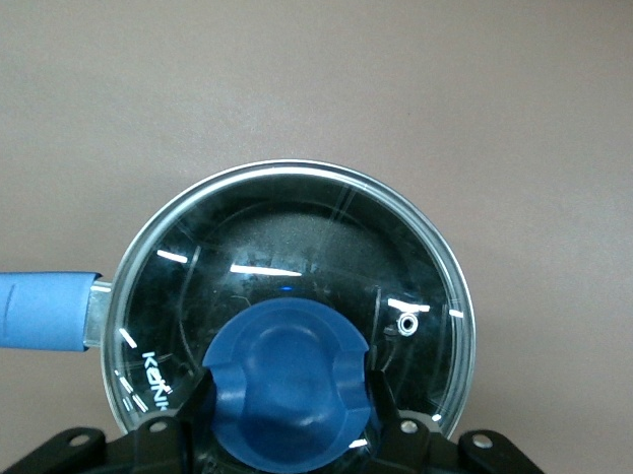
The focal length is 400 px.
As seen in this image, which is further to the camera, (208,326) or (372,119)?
(372,119)

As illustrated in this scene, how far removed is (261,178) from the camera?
0.622ft

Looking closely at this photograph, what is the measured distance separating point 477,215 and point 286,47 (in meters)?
0.176

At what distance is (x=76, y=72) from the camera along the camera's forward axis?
26.1 cm

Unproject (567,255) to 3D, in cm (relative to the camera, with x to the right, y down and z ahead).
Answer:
(18.0, 1.3, 27.8)

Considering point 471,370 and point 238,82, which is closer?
point 471,370

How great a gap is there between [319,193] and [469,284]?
142mm

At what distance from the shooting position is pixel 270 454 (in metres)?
0.134

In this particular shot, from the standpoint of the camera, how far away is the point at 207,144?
266 millimetres

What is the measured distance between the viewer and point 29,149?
0.260 meters

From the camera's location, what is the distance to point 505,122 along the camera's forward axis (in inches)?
10.82

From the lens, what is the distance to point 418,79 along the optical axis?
27.2 centimetres

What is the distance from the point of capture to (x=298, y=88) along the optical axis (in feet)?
0.879

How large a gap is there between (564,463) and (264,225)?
27.8 centimetres

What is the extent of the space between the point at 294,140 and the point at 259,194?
86 millimetres

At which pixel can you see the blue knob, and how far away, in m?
(287, 383), 0.140 m

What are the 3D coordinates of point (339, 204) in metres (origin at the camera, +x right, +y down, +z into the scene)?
(0.012, -0.017, 0.201)

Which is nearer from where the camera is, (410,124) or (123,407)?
(123,407)
